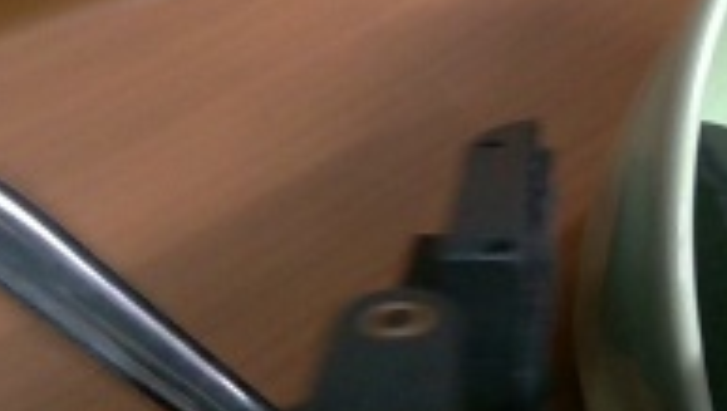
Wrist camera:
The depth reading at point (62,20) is 5 inches.
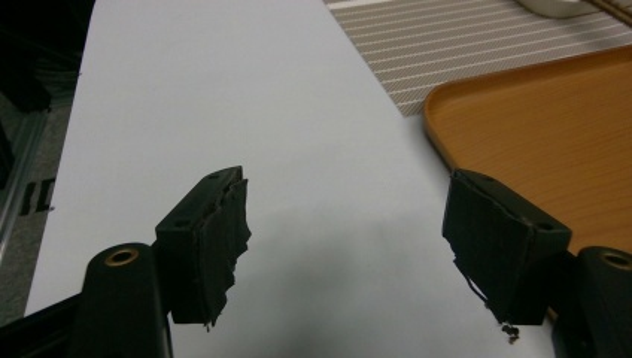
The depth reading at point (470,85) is 8 inches.
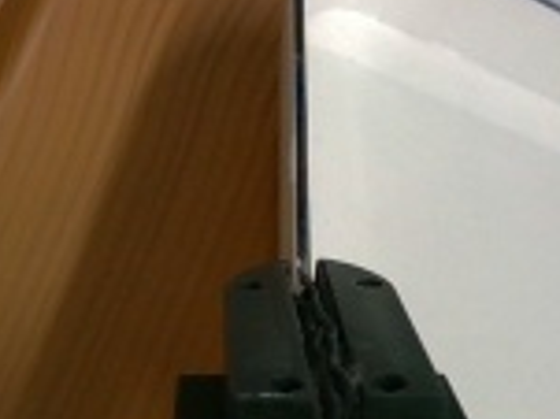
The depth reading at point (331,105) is 7 inches.
